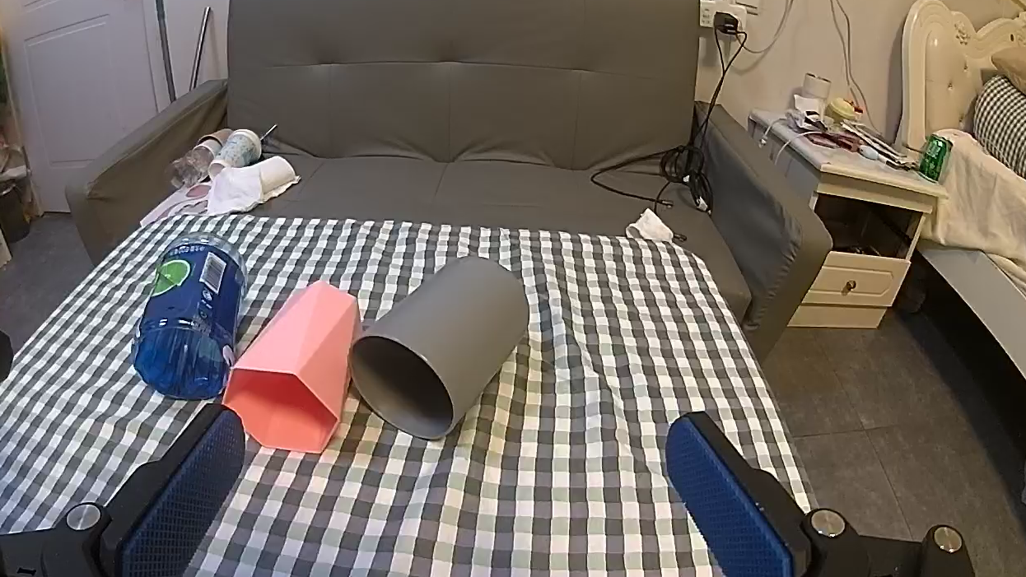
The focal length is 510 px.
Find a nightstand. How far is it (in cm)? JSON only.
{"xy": [867, 266], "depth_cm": 98.7}
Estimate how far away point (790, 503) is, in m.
0.066
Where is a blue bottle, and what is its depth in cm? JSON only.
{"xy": [190, 318], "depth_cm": 26.5}
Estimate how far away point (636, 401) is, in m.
0.301
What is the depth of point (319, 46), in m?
1.100
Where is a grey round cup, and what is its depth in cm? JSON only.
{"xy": [427, 359], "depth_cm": 24.1}
